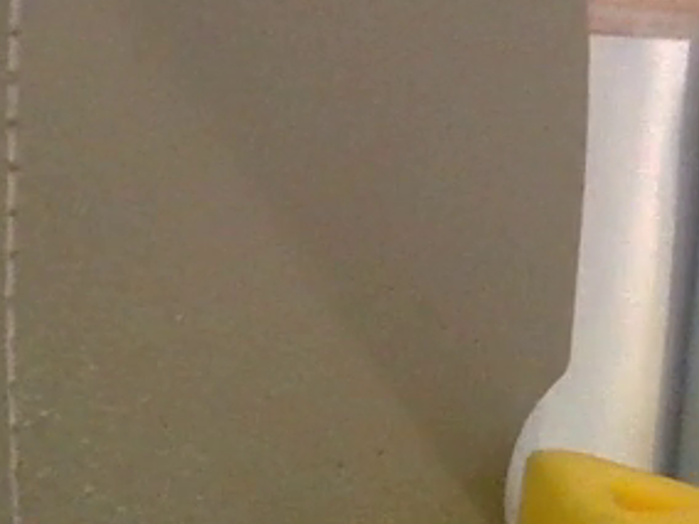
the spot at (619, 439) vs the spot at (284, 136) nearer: The spot at (284, 136)
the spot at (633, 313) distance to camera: 11 centimetres
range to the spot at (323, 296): 8 centimetres
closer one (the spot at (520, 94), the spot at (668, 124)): The spot at (520, 94)
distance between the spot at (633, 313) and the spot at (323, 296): 4 centimetres
